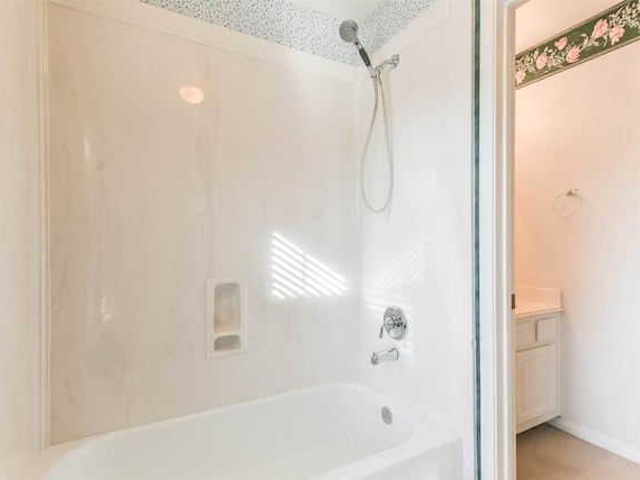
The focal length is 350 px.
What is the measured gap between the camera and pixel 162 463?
4.84 feet

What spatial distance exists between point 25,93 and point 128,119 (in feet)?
1.28

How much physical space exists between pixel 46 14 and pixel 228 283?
1.29 meters

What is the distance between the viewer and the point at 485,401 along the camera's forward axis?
129 cm

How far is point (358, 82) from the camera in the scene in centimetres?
203

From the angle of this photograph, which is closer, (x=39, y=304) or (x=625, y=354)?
(x=39, y=304)

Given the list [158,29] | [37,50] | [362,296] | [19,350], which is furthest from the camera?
[362,296]

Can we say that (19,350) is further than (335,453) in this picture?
No

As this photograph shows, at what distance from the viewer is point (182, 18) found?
1579 millimetres

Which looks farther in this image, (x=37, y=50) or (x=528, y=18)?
(x=528, y=18)

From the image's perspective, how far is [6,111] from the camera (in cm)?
91

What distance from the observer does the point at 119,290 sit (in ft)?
4.80

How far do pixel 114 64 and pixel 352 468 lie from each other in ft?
5.91

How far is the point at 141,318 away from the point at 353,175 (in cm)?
132

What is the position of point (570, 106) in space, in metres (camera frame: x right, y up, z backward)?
(1.68, 0.90, -2.33)

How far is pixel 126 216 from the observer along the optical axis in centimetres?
148

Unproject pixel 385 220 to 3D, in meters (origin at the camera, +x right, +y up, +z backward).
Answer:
(0.34, 0.10, -1.82)

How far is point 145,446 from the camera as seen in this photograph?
1454 mm

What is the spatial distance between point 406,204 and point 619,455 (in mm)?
2004

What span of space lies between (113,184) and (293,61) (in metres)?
1.09

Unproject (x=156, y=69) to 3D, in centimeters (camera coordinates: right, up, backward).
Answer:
(-72, 75, -154)

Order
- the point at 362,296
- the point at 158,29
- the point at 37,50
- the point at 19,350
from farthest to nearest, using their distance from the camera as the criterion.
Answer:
the point at 362,296 > the point at 158,29 > the point at 37,50 > the point at 19,350

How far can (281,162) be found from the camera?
1820 millimetres
